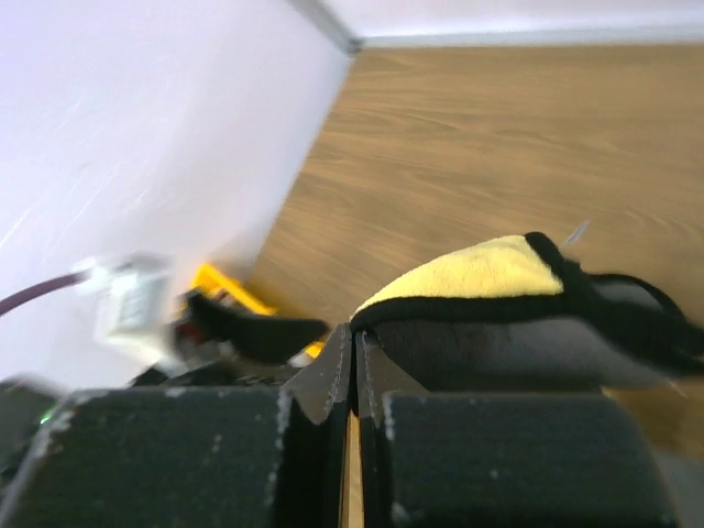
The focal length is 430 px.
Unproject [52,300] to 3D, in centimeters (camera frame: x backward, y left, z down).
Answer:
(-63.2, 46.0, 5.8)

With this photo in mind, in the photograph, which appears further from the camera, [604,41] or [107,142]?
[107,142]

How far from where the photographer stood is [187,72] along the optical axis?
630mm

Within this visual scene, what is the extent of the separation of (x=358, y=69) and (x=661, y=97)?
46.1cm

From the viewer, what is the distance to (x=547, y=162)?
1.511 feet

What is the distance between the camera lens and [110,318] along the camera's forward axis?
0.844 ft

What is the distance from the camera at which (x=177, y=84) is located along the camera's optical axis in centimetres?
62.8

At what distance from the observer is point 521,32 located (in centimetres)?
52.7

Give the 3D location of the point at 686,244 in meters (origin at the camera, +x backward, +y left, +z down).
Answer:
(-0.358, -0.289, -0.016)

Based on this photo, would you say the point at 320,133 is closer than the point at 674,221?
No

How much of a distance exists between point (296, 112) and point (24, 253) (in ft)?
1.58

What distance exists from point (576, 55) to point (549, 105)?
0.208 feet

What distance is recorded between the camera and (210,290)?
2.430 feet

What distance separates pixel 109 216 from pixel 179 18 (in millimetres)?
307

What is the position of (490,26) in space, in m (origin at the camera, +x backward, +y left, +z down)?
(-0.553, -0.179, -0.313)

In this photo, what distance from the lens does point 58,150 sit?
0.56 metres

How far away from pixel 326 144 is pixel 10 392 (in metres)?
0.57

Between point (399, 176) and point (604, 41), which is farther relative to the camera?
point (399, 176)

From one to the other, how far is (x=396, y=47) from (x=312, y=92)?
0.18 metres

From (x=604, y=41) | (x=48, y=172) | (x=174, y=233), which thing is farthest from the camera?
(x=174, y=233)

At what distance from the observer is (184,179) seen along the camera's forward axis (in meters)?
0.69

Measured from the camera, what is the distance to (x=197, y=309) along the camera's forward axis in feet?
1.11

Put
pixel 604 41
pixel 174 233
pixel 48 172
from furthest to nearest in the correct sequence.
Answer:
pixel 174 233 > pixel 48 172 > pixel 604 41
